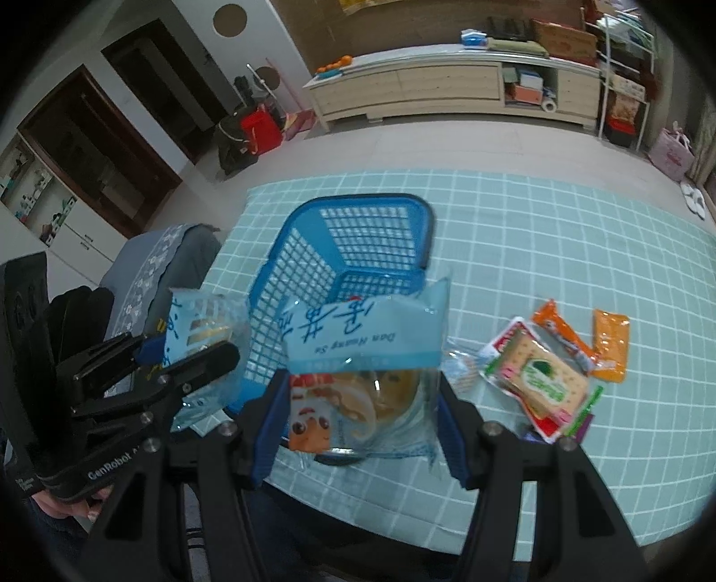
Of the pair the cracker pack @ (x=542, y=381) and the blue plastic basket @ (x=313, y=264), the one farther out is the blue plastic basket.
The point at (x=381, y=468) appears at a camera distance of 26.8 cm.
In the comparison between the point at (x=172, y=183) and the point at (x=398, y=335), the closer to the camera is the point at (x=398, y=335).
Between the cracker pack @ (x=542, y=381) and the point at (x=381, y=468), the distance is 19.8 cm.
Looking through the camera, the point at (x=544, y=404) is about 22.0 cm away.
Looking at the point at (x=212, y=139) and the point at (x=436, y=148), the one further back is the point at (x=212, y=139).
